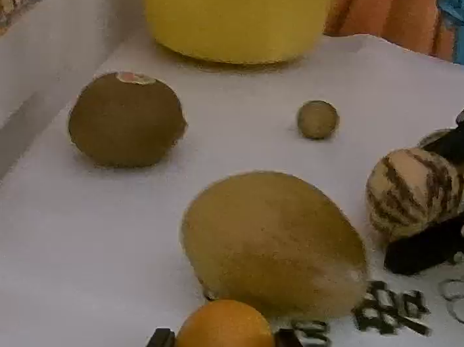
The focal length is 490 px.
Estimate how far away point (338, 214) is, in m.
0.18
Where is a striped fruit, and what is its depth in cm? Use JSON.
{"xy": [416, 189], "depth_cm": 20.1}
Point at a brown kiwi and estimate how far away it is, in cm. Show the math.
Location: (126, 120)
Opposite edges: (68, 121), (186, 121)
Apparent size = 186 − 68 = 118 px
True size ≈ 6.6 cm
Depth = focal length × true size / apparent size = 490 × 6.6 / 118 = 27.4 cm
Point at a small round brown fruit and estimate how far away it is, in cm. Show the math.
Location: (318, 119)
Opposite edges: (296, 120), (339, 120)
Apparent size = 339 − 296 = 43 px
True size ≈ 2.9 cm
Depth = focal length × true size / apparent size = 490 × 2.9 / 43 = 33.0 cm
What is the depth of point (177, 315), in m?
0.19
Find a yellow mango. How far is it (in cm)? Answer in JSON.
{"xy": [272, 244], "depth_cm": 16.3}
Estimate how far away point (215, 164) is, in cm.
28.4
